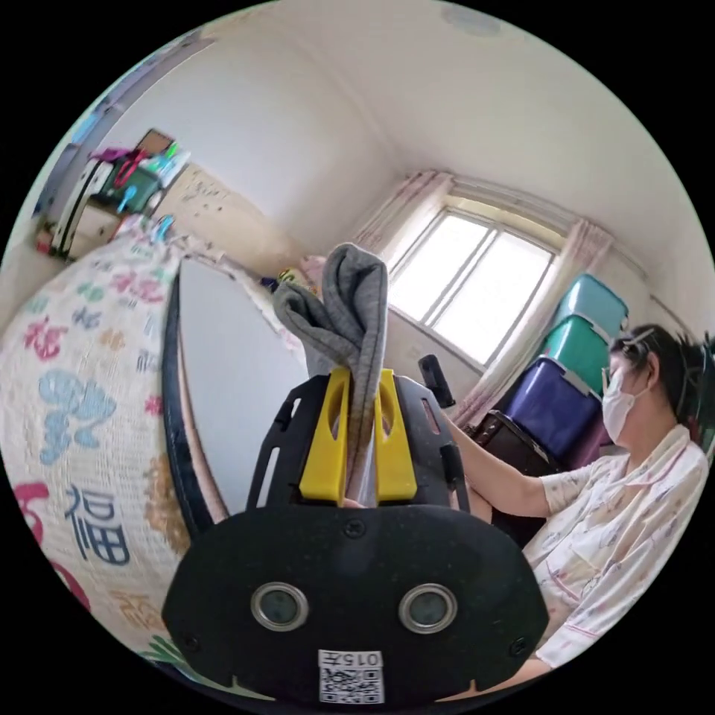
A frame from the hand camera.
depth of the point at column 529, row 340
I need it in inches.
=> I'd estimate 44.4 inches.
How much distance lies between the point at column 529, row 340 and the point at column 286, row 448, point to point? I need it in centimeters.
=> About 157.4 centimeters.
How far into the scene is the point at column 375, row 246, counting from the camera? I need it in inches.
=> Close to 80.6 inches.
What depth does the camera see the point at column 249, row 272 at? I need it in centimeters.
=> I'd estimate 179.3 centimeters.
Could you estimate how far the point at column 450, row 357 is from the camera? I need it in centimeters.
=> Looks like 156.2 centimeters.
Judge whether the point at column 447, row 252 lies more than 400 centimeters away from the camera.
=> No
